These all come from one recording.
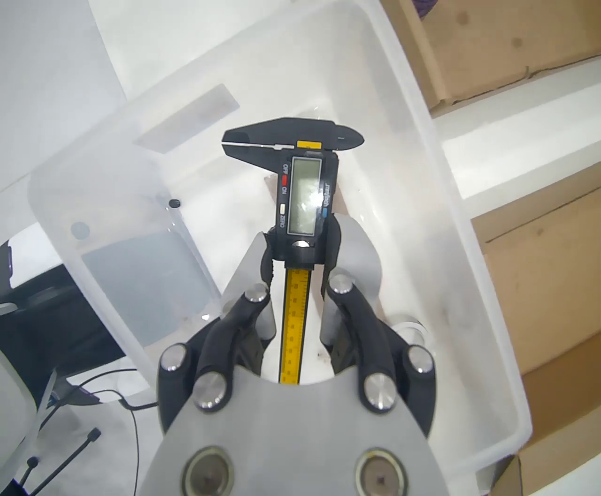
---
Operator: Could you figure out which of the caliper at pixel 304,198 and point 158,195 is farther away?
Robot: Probably point 158,195.
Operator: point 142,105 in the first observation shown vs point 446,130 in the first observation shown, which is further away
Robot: Point 446,130 in the first observation shown lies farther out.
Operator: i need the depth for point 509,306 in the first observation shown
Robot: Somewhere near 8.7 inches.
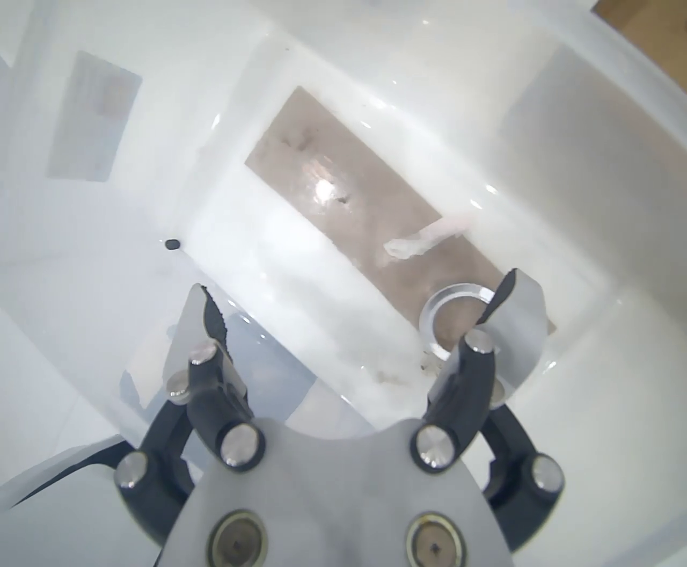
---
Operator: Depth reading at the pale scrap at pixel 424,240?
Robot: Approximately 6.1 inches.
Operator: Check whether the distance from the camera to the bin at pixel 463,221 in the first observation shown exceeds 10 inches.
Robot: No
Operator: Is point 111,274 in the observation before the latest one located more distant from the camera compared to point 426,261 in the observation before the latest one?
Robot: No
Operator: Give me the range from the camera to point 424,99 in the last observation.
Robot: Roughly 5.5 inches.
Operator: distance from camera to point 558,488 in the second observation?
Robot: 2.3 inches.
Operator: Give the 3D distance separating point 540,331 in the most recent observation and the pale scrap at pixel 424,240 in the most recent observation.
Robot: About 3.3 inches.
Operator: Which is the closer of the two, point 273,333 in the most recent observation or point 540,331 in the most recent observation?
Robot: Closer: point 540,331 in the most recent observation
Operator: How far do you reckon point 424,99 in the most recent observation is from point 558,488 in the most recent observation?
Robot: I get 6.8 inches.
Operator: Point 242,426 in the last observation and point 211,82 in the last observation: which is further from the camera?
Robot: Point 211,82 in the last observation, it's more distant.
